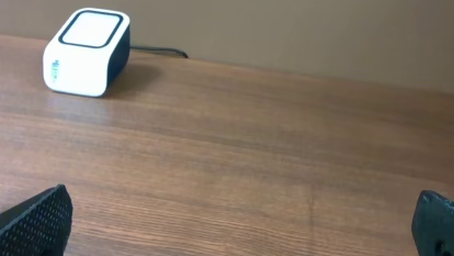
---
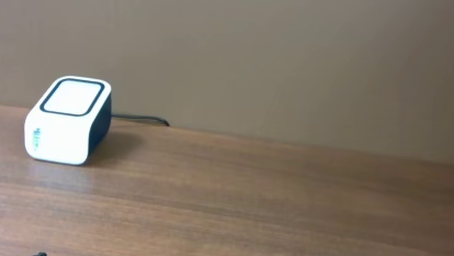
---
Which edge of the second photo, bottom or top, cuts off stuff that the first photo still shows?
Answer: bottom
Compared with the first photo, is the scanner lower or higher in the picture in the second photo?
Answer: lower
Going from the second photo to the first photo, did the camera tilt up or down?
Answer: down
